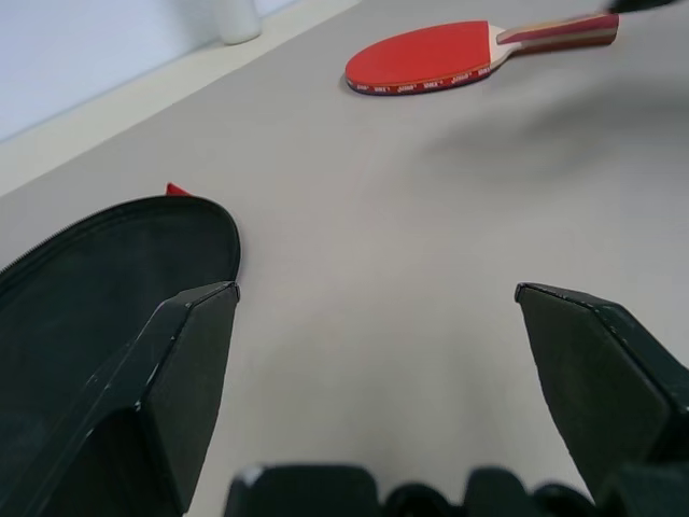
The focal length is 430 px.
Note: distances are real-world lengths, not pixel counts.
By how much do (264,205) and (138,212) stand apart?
3.98 inches

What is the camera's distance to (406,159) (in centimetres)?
28.8

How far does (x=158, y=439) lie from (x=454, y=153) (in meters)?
0.259

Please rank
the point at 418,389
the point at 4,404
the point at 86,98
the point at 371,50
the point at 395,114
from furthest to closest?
the point at 86,98 > the point at 371,50 > the point at 395,114 > the point at 4,404 > the point at 418,389

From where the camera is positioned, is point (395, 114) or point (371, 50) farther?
point (371, 50)

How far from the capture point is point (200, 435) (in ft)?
0.246

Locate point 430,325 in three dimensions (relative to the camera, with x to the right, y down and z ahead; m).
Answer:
(0.036, 0.028, 0.180)

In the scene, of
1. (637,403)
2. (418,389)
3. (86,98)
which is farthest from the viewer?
(86,98)

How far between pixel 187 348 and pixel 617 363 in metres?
0.070

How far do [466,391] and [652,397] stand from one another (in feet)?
0.297

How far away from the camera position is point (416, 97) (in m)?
0.357

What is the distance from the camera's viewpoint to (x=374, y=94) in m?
0.381

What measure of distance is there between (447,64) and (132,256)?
0.297 meters

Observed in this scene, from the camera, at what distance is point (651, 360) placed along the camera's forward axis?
65 millimetres

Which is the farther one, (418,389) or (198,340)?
(418,389)

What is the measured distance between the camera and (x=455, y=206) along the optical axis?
240 millimetres

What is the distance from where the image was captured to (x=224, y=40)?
69.3cm

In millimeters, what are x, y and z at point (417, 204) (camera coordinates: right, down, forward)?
(43, -33, 250)

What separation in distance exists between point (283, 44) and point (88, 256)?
17.20 inches

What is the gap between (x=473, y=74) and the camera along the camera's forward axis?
348 millimetres

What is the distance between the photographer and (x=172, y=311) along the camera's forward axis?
75 mm

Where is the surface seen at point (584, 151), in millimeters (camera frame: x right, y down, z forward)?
(143, -65, 250)
